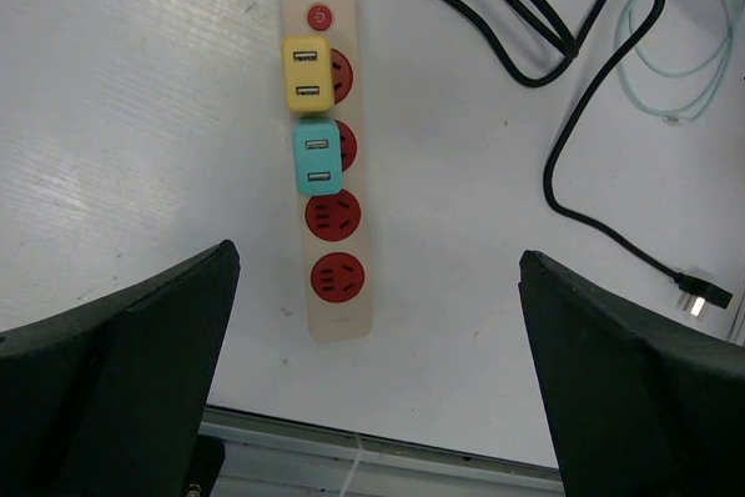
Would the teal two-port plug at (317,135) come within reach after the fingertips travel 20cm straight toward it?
yes
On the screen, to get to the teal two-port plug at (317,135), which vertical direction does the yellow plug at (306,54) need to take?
down
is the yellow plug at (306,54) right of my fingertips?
no
